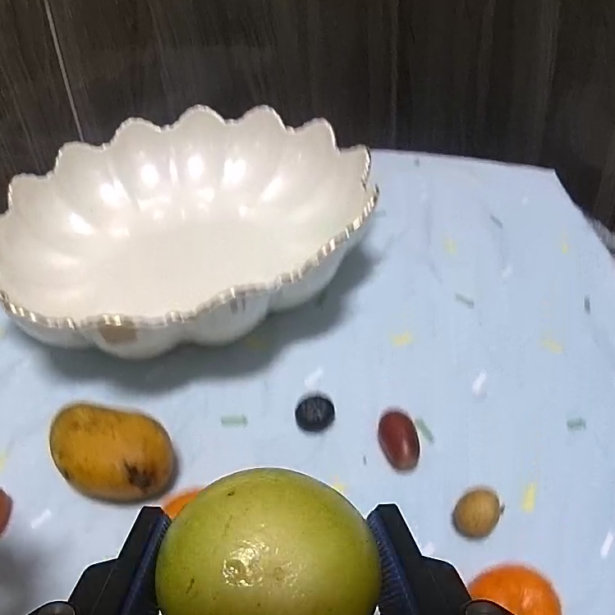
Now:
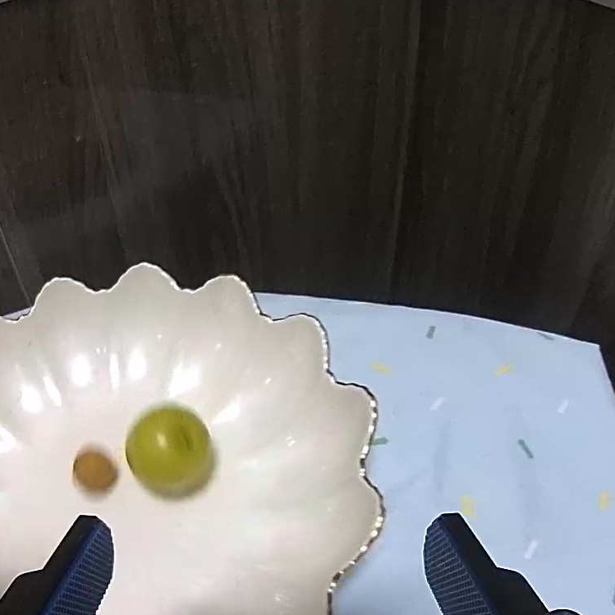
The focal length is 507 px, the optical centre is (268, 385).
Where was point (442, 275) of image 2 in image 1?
hidden
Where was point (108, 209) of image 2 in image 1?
[161, 100]
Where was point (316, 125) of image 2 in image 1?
[321, 40]
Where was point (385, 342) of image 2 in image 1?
[381, 167]
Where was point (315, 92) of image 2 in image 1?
[319, 15]
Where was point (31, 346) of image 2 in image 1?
[112, 164]
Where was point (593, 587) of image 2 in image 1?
[563, 298]
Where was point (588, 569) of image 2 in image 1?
[556, 287]
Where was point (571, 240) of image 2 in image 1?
[525, 103]
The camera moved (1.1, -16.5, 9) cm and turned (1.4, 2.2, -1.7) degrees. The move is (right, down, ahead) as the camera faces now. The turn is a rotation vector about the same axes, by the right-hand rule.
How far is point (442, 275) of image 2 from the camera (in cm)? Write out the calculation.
Same point in image 1: hidden, so can't triangulate
Depth ≈ 56.1 cm
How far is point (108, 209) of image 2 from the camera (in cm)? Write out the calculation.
Same point in image 1: (161, 100)
Lens distortion: too large to triangulate
Depth ≈ 43.1 cm
